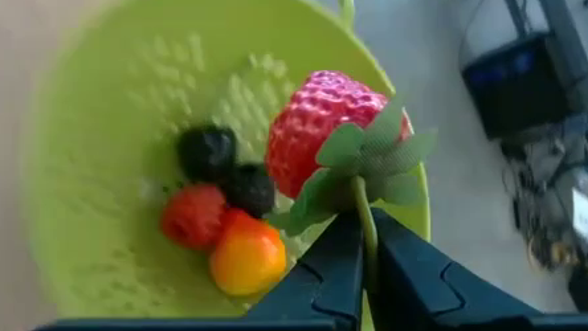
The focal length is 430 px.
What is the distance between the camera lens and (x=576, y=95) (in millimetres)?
2023

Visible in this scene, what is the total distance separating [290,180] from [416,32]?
2.26 meters

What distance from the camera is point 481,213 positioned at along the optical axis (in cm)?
215.3

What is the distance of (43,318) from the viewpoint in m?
0.16

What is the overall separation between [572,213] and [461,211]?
4.295ft

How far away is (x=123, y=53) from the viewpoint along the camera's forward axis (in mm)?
145

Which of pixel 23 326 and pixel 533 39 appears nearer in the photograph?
pixel 23 326

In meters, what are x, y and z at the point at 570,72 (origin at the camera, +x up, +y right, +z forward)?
(0.464, 1.372, 2.027)

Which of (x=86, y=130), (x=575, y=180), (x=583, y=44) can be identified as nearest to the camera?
(x=86, y=130)

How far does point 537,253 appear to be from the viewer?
2.44m

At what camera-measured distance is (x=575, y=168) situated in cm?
284.6

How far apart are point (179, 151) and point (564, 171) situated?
3.32m

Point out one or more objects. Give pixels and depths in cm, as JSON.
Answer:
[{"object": "basket", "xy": [119, 94], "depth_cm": 15.5}, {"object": "red strawberry", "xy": [322, 121], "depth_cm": 11.6}]

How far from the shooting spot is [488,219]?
217.8 centimetres

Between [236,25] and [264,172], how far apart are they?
6.2cm

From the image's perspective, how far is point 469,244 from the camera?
201.2 centimetres

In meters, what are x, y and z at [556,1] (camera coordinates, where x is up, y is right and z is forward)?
(0.827, 1.329, 2.061)

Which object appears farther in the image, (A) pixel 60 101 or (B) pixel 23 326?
(B) pixel 23 326
